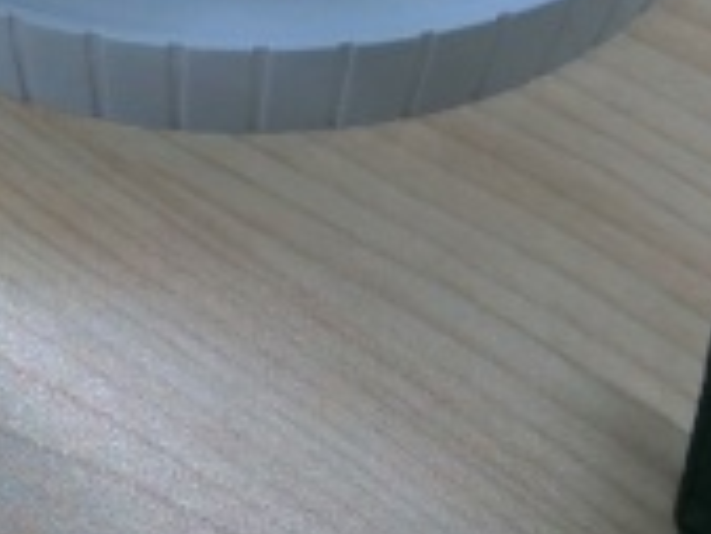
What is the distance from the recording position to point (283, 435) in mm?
100

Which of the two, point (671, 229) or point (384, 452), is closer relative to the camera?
point (384, 452)

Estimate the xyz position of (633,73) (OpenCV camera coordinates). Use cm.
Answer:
(3.7, -2.6, 13.4)

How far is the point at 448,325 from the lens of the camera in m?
0.110

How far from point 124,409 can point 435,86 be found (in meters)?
0.057

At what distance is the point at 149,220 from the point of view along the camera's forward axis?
0.111m

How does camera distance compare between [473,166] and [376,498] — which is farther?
[473,166]

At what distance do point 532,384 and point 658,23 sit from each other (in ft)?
0.201

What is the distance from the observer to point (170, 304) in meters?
0.105

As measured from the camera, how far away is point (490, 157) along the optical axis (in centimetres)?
12.3

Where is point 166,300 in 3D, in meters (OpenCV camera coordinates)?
(-0.022, 0.004, 0.106)

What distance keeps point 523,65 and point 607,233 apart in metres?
0.025

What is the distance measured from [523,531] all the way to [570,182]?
4.6 cm

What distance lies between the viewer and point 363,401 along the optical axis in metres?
0.104

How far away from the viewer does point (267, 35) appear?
0.109 metres

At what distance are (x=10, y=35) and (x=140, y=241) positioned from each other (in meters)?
0.030

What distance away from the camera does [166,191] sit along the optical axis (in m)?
0.113

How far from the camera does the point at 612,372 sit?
0.363 ft

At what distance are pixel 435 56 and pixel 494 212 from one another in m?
0.021

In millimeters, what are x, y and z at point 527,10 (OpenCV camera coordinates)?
(20, -31, 118)
